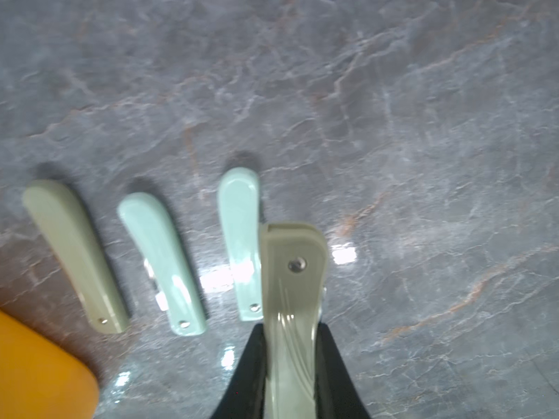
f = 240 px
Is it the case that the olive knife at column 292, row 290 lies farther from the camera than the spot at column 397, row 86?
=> no
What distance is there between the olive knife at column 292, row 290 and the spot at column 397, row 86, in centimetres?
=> 10 cm
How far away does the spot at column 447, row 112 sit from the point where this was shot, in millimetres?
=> 118 mm
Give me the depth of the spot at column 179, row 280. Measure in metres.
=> 0.15 m
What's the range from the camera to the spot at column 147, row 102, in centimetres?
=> 11 cm
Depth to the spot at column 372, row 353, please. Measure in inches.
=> 7 in
